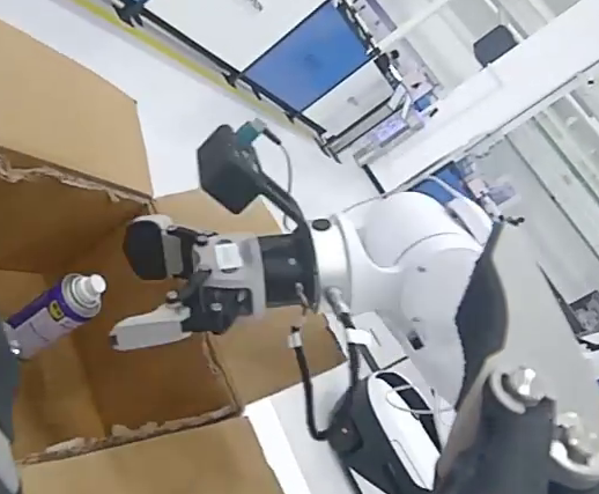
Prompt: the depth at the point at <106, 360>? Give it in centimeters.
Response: About 55.1 centimeters.

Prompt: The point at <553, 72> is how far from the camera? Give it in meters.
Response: About 5.299 meters.

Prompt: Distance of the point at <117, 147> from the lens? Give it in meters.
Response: About 0.536 meters.

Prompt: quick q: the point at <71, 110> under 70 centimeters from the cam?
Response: Yes.

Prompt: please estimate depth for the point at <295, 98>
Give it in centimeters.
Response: About 452.2 centimeters.

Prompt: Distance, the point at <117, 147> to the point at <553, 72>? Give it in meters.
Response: About 5.584 meters.

